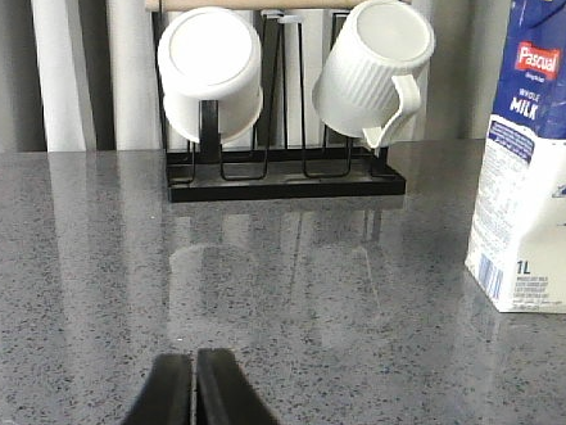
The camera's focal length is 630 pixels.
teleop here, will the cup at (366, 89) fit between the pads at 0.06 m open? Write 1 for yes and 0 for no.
0
